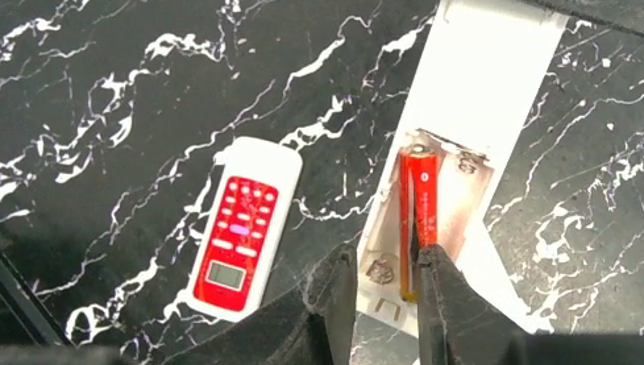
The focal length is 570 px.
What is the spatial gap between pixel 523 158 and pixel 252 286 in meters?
0.220

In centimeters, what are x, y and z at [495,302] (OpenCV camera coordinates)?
(12.6, 8.7, 40.0)

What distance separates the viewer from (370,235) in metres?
0.159

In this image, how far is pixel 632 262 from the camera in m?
0.380

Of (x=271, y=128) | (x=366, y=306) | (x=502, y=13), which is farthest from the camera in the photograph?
(x=271, y=128)

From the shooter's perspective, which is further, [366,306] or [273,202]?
[273,202]

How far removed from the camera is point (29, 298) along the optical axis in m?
0.484

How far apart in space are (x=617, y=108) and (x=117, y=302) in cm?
40.7

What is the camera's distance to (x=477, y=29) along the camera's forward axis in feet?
0.415

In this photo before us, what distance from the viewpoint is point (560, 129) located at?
0.403m

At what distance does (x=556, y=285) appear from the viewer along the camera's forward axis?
0.391m

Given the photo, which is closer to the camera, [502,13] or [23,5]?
[502,13]

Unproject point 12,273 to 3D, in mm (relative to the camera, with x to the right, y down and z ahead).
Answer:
(-241, 72, 491)

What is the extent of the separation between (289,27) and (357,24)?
0.179ft

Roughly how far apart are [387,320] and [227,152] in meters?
0.318

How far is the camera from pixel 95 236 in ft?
1.567

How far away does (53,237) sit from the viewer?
1.594 feet

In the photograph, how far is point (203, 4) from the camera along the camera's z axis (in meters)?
0.480

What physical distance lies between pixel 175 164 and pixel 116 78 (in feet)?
0.289

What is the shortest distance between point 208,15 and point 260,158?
0.131m

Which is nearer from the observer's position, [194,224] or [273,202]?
[273,202]

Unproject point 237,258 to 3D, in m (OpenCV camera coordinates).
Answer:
(-0.060, 0.056, 0.431)

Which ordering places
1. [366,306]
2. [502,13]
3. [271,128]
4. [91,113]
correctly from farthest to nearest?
1. [91,113]
2. [271,128]
3. [366,306]
4. [502,13]
